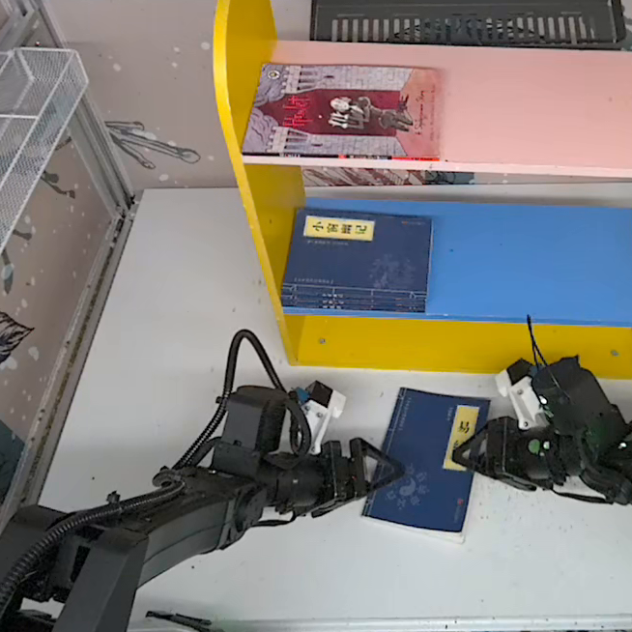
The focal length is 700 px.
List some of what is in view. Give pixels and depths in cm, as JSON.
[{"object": "red illustrated book", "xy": [301, 109], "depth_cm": 73.3}, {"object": "black mesh tray", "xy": [394, 10], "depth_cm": 96.5}]
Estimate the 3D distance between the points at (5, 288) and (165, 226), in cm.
30.7
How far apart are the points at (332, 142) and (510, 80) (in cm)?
21.6
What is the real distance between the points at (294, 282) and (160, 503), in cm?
36.2
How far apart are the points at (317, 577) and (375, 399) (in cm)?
23.8
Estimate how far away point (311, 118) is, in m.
0.726
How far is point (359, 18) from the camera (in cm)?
95.5
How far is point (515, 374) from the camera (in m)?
0.867
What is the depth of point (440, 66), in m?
0.780
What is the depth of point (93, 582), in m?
0.446
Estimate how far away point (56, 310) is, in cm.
112.7
